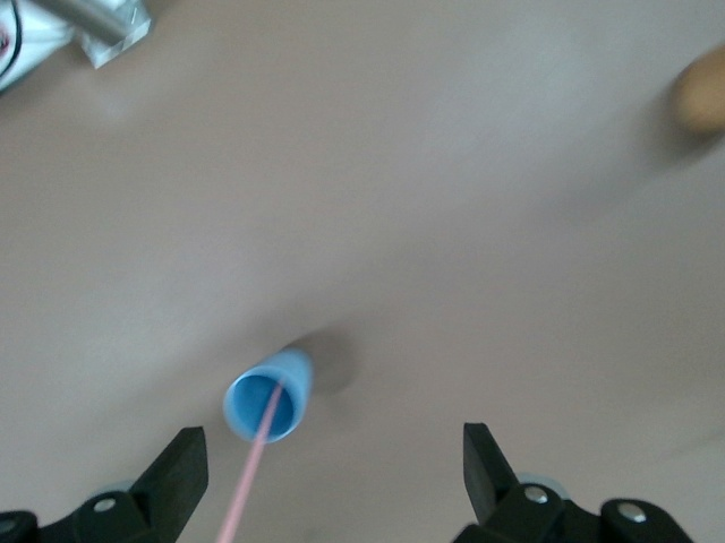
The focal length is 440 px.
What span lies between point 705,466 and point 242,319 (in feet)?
1.970

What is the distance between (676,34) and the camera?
0.465m

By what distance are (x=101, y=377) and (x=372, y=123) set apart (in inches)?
19.09

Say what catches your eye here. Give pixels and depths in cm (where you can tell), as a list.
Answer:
- cup (265, 394): 52.0 cm
- chopstick (252, 471)

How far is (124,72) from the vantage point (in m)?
0.521

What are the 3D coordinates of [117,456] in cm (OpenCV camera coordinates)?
(-34.3, 25.4, 60.0)

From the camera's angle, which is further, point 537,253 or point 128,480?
point 128,480

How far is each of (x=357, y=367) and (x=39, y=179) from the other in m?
0.468

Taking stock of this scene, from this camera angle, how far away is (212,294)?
554mm

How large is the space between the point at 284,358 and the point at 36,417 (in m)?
0.384

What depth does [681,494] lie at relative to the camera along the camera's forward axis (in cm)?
54.2

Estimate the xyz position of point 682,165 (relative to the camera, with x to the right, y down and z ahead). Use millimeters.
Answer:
(354, -120, 485)

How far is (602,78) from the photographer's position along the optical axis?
47.8cm

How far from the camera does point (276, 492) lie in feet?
1.930

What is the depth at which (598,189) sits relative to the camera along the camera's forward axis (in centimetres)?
49.6

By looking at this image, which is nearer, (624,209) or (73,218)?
(624,209)

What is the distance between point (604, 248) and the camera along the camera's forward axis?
0.505 m
